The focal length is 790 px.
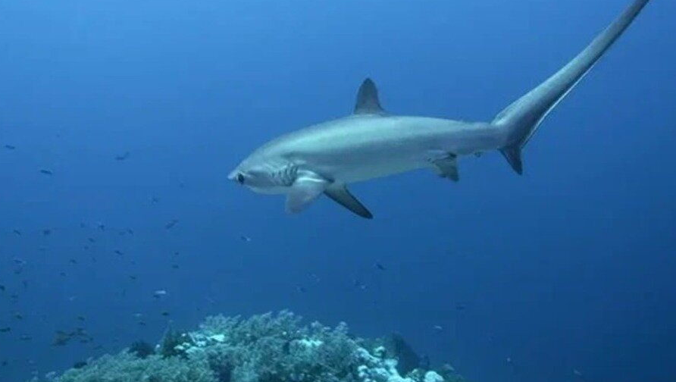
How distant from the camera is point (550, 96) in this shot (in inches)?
251

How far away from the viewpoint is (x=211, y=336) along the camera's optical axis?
10.3 m

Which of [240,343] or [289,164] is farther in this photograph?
[240,343]

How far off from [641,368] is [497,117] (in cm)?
3975

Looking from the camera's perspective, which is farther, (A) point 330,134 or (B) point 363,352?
(B) point 363,352

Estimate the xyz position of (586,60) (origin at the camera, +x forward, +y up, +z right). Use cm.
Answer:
(607, 100, 191)

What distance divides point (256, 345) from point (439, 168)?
3369 mm

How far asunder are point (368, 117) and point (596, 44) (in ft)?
6.30

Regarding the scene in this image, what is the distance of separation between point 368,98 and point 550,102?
5.27 ft

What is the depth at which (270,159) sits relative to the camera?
264 inches

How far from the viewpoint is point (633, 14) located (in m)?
6.07

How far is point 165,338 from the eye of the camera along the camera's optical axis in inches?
384

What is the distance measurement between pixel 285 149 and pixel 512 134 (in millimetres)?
1914

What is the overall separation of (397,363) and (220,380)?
4868 millimetres

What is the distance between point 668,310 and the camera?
46.8 m

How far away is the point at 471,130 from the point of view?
666cm

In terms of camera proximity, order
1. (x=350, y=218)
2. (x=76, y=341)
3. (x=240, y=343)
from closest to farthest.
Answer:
(x=240, y=343) < (x=76, y=341) < (x=350, y=218)

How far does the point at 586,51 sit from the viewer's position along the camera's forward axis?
19.9 feet

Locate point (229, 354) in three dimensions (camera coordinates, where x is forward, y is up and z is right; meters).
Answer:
(8.31, -1.71, -1.14)

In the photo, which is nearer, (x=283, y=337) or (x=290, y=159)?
(x=290, y=159)

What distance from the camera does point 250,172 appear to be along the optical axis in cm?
674

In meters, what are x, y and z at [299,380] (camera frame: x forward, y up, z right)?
(8.62, -2.05, -0.42)

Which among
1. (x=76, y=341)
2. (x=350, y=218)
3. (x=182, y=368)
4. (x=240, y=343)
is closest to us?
(x=182, y=368)
